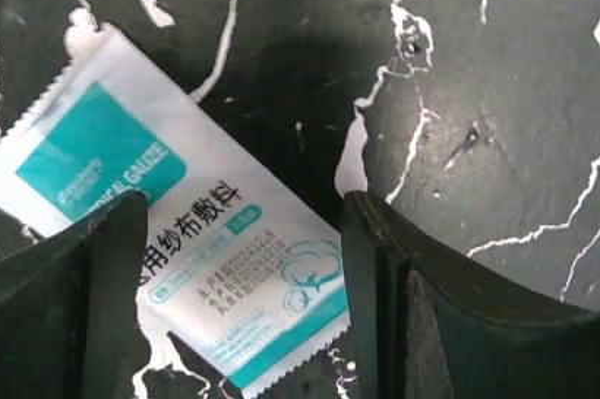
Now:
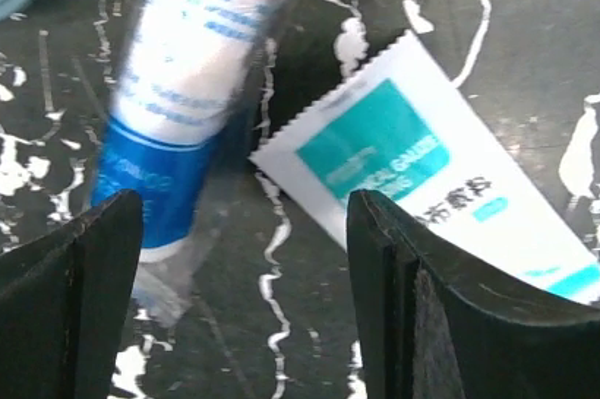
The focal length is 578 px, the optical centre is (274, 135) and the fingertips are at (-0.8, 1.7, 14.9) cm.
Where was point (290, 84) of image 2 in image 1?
[18, 85]
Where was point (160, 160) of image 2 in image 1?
out of view
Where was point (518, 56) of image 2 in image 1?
[274, 54]
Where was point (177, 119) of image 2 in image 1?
out of view
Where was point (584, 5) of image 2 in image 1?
out of view
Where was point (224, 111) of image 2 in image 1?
out of view
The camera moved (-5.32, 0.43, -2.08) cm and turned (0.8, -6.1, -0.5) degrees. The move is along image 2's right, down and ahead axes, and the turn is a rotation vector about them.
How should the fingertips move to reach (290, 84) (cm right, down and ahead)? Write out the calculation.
Match in image 1: (18, 85)
Lens distortion: small
Without the rotation = (18, 85) rotated by (-0.8, 6.1, 0.5) degrees = (89, 93)
Parallax in x = 89 - 290 = -201 px
Pixels from centre = 89 - 274 = -185 px
Depth = (focal length * move right - pixels from centre * move ahead) / parallax = (578 * (-5.32) - (-185) * (-2.08)) / (-201) = (-3074.96 - 384.8) / (-201) = -3459.76 / (-201) = 17.2 cm
Right of the camera = (x - centre x) * depth / focal length = (290 - 274) * 17.2 / 578 = 0.5 cm
Down from the camera = (y - centre y) * depth / focal length = (84 - 135) * 17.2 / 578 = -1.5 cm
Offset = (right, down, depth) - fingertips = (0.5, -1.5, 17.2) - (-0.8, 1.7, 14.9) = (1.3, -3.2, 2.3) cm
Between the fingers? no
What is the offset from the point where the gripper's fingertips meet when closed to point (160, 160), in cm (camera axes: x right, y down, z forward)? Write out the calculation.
Match in image 1: out of view, so can't triangulate
Depth ≈ 15.0 cm
Right of the camera = (x - centre x) * depth / focal length = (160 - 274) * 15.0 / 578 = -3.0 cm
Down from the camera = (y - centre y) * depth / focal length = (160 - 135) * 15.0 / 578 = 0.6 cm
Offset = (right, down, depth) - fingertips = (-3.0, 0.6, 15.0) - (-0.8, 1.7, 14.9) = (-2.2, -1.1, 0.1) cm
Between the fingers? maybe
